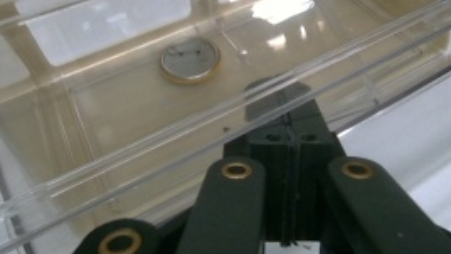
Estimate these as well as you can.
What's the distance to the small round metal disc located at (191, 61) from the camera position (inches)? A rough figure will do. Depth: 10 in.
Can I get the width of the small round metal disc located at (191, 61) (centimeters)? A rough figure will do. 4 cm or so.
